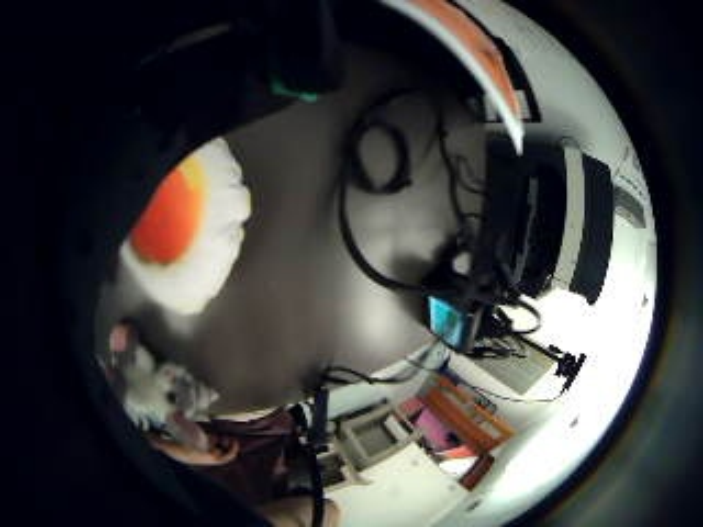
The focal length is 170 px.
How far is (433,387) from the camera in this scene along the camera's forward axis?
234.1 centimetres

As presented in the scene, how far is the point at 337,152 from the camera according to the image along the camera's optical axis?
0.142 m

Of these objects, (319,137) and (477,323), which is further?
(477,323)

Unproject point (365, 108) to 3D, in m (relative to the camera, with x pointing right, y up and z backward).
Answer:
(0.009, 0.153, -0.137)

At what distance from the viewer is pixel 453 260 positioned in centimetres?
26.6

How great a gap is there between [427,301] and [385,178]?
0.232m

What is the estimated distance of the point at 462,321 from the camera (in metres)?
0.201

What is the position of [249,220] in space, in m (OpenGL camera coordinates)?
(-0.092, 0.029, -0.125)

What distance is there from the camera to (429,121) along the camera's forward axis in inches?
7.11

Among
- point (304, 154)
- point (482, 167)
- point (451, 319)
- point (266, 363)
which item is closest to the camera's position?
point (304, 154)

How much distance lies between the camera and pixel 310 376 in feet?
0.692

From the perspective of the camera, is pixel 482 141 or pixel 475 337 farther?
pixel 482 141

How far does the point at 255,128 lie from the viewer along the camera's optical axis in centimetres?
10.3

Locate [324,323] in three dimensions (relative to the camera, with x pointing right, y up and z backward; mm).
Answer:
(-40, -86, -193)

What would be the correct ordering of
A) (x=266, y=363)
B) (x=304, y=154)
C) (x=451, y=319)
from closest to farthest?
(x=304, y=154)
(x=266, y=363)
(x=451, y=319)

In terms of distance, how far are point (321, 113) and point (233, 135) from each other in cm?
8.1

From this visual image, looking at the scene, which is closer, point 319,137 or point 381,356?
point 319,137

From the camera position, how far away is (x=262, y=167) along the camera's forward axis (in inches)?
4.61

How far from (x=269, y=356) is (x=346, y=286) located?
0.133m

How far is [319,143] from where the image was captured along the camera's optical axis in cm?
13.2

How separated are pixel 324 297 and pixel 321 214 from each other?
0.302ft

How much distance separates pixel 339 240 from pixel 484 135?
39.9 centimetres

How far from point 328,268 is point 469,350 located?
0.262 metres
